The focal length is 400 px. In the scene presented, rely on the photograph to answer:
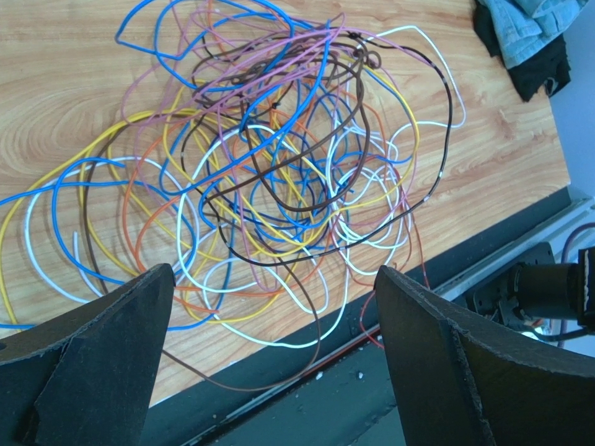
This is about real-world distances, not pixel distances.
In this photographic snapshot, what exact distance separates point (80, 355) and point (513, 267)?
499 mm

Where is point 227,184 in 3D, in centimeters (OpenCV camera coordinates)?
(-5.1, -2.8, 28.6)

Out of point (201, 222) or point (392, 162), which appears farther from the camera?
point (392, 162)

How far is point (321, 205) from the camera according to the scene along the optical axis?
1.047ft

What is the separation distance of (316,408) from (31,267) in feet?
0.724

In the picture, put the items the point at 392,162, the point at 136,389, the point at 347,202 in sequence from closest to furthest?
the point at 136,389 < the point at 347,202 < the point at 392,162

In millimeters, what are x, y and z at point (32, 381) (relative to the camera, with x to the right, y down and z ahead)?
(-42, 25, 61)

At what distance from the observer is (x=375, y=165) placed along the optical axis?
0.381 meters

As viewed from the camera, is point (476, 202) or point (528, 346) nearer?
point (528, 346)

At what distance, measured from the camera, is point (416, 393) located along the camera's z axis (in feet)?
0.351

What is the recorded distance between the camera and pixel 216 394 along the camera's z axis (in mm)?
268

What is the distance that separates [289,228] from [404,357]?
200mm

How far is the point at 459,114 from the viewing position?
48.0 centimetres

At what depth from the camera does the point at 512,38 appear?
1.712 ft

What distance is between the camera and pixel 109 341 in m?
0.089

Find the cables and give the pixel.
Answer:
(274,177)

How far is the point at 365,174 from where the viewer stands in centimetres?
36.7

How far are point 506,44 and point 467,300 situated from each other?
1.096 feet
